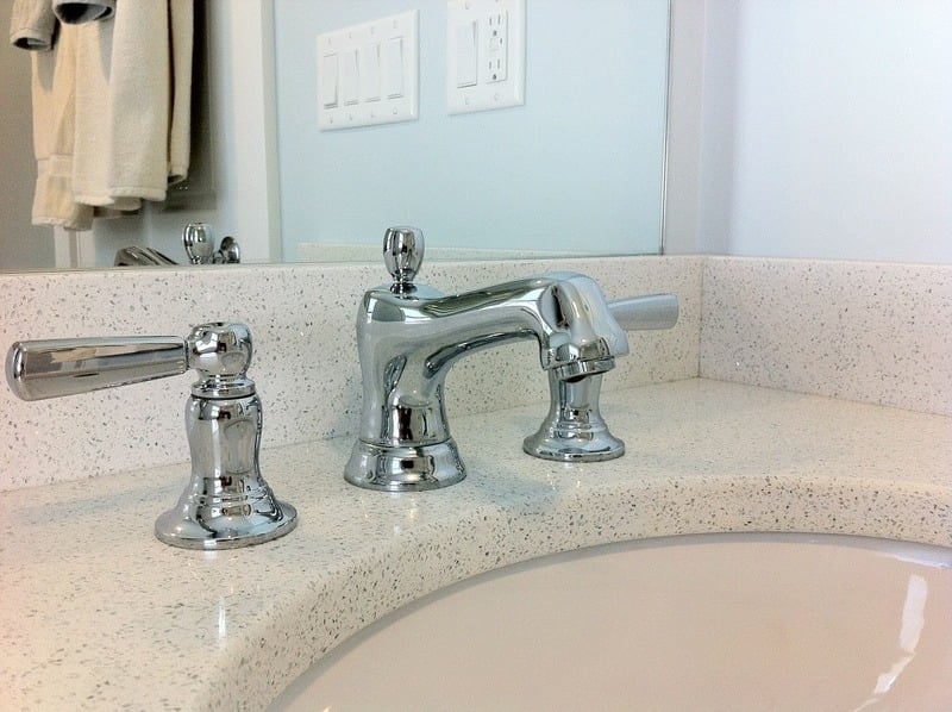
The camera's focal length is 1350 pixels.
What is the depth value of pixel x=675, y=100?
Somewhere near 93.6 centimeters.
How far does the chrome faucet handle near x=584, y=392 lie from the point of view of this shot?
Maybe 69.6 centimeters.
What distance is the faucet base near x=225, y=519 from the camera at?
Roughly 55.6 centimeters.
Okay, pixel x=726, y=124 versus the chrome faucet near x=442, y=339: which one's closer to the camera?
That would be the chrome faucet near x=442, y=339.
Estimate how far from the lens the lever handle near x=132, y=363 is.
Around 52.5 centimeters.
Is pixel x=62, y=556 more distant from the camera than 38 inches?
No.
